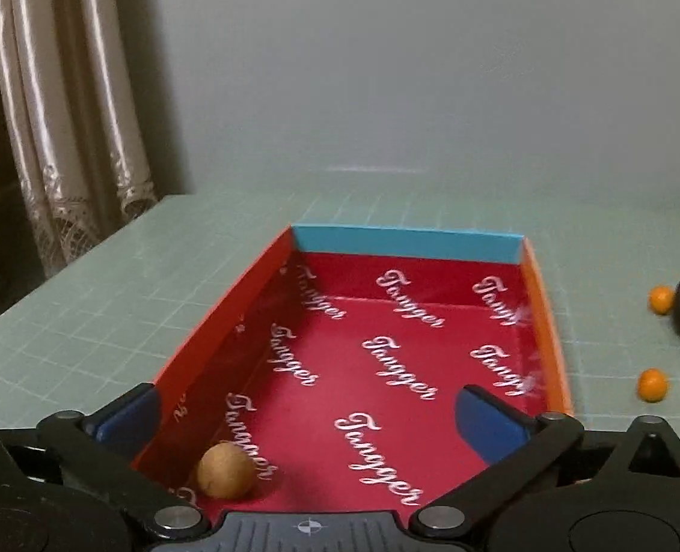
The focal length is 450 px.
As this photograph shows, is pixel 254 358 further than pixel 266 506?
Yes

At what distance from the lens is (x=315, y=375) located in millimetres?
260

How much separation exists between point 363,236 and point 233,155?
1.284 ft

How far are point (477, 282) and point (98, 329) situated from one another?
0.287 meters

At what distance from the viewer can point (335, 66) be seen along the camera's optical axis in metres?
0.525

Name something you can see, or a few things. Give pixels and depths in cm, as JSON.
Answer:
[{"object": "red box", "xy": [544, 320], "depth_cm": 20.4}, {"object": "small tan round fruit", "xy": [226, 470], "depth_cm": 17.5}]

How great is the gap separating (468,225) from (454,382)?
0.761ft

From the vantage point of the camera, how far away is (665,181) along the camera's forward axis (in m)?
0.446

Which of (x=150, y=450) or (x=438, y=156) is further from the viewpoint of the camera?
(x=438, y=156)

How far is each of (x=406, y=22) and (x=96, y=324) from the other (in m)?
0.465

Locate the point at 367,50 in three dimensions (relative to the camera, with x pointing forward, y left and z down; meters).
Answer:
(0.503, -0.037, -0.277)

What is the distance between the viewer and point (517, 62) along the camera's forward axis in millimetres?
454

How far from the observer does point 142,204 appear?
0.629 meters

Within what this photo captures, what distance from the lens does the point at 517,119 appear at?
48.5 centimetres

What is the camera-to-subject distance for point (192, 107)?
0.610 meters

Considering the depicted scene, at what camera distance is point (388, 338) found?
0.286 metres

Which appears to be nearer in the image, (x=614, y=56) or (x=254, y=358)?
(x=254, y=358)

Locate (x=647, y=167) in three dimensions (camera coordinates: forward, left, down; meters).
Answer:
(0.449, -0.382, -0.133)
